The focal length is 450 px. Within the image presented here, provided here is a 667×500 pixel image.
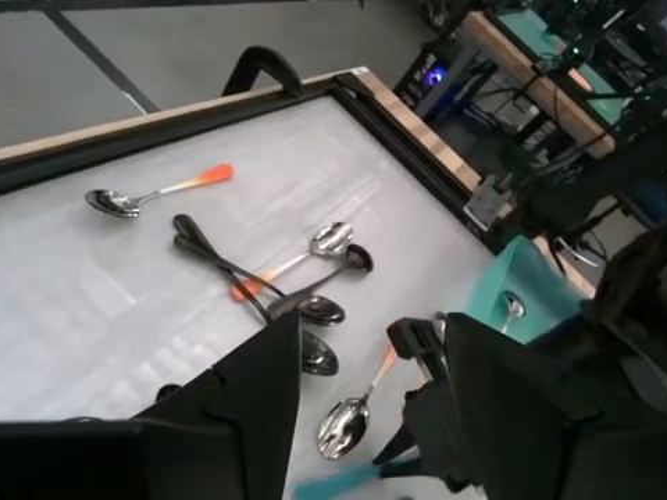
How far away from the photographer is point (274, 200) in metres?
0.508

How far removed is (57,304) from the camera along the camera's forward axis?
0.321m

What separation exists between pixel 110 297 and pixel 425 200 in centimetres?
47.6

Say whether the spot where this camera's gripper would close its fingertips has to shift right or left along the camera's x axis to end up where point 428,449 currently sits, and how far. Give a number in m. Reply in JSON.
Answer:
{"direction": "right", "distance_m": 0.054}

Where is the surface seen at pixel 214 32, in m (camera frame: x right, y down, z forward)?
(-0.605, -1.108, 2.288)

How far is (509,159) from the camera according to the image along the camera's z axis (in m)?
2.913

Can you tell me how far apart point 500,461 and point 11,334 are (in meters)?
0.326

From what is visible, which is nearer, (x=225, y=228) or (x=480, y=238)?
(x=225, y=228)

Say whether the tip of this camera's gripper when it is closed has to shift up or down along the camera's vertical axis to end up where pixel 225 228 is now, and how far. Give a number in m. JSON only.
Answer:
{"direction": "up", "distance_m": 0.042}

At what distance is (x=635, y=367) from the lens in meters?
0.254

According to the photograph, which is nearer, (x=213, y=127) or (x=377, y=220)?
(x=213, y=127)

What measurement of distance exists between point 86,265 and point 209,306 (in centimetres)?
10.0

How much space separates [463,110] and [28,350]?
9.303ft

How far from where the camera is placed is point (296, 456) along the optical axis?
34.7 centimetres

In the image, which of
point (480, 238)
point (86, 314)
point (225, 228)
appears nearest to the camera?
point (86, 314)

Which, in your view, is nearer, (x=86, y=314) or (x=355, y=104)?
(x=86, y=314)

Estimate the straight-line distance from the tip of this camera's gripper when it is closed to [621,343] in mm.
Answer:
222

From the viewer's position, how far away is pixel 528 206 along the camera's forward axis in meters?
0.670

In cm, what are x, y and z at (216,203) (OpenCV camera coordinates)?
(-11.9, -4.7, 45.7)

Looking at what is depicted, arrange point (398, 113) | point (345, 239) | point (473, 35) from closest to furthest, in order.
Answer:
point (345, 239) → point (398, 113) → point (473, 35)

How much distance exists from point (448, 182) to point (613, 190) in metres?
0.250

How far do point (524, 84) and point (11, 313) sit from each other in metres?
1.860

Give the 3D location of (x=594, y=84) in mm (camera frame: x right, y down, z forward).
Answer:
(1190, -759, 2047)

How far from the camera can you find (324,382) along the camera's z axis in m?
0.400

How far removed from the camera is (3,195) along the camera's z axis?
13.62 inches

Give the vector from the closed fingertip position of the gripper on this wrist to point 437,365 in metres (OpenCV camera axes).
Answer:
(0.072, 0.072, 0.247)

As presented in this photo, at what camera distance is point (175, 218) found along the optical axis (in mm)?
415
